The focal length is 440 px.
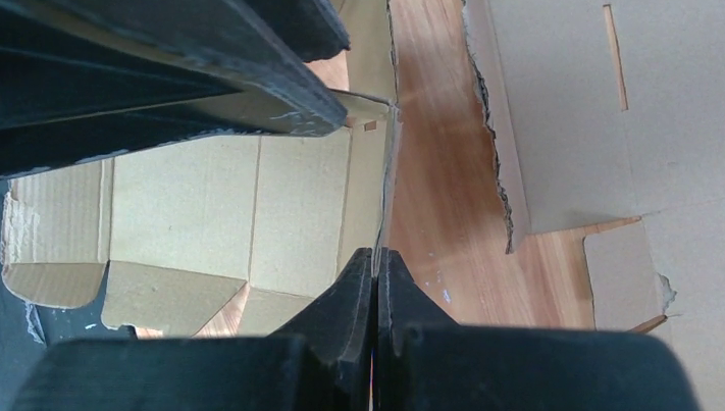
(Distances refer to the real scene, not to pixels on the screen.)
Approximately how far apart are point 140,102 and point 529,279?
23.7 centimetres

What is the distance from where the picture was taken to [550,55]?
0.24m

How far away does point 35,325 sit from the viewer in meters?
0.31

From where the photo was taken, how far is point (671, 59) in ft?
0.77

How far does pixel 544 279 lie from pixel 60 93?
0.824 ft

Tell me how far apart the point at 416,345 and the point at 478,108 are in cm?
23.8

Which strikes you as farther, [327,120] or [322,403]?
[327,120]

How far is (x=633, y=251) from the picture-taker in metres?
0.23

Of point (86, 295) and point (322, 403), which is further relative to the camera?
point (86, 295)

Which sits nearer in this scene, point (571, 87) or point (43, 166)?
point (43, 166)

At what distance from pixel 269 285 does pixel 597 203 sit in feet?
0.67

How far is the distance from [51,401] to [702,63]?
30.2 cm

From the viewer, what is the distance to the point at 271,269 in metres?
0.28

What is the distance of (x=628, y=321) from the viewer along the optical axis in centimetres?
23.0

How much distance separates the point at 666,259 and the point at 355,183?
0.18 meters

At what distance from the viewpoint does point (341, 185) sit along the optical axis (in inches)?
10.83

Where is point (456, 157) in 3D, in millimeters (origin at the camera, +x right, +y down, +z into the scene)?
(56, -28, 259)

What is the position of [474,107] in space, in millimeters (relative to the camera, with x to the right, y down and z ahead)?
(66, -57, 255)

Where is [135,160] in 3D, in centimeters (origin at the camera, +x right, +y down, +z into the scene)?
(-14.4, -2.8, 27.9)

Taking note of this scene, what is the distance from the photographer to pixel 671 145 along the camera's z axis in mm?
237

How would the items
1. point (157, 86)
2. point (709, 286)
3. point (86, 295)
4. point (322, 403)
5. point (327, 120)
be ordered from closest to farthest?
point (322, 403) → point (157, 86) → point (327, 120) → point (709, 286) → point (86, 295)

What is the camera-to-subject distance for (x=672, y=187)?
0.782 ft

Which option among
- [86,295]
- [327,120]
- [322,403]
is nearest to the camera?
[322,403]
